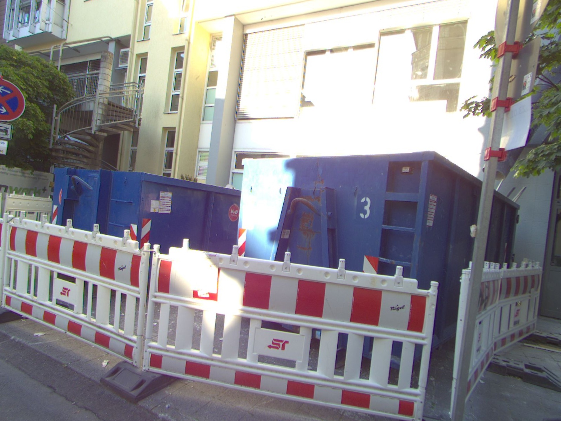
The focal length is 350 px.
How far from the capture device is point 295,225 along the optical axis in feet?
13.2

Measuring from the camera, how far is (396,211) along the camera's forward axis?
11.3 feet

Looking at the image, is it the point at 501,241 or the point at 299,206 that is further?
the point at 501,241

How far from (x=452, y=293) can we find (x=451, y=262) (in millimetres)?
461

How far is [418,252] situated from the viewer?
3143mm

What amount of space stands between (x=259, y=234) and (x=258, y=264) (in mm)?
360

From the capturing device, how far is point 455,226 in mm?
3875

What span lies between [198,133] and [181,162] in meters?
1.38

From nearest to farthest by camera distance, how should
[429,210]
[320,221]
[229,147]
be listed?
[429,210] < [320,221] < [229,147]

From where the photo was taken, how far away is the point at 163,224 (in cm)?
476

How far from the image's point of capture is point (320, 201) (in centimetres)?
379

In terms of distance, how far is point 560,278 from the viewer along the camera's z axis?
758cm

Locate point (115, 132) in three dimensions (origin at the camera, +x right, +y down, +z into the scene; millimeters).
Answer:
(-4966, -2240, 10162)

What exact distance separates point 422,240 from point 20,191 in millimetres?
12041

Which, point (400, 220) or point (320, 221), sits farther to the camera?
point (320, 221)

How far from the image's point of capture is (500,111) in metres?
1.71

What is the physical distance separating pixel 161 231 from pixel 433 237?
11.0ft

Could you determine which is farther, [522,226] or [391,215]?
[522,226]

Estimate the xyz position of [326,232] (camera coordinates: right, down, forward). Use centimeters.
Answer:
(46, 22, 355)

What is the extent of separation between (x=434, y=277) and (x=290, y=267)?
4.95 ft

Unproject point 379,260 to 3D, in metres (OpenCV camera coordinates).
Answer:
(0.93, 0.46, 3.34)

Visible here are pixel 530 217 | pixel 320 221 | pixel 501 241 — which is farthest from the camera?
pixel 530 217

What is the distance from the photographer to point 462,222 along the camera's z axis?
4236 mm
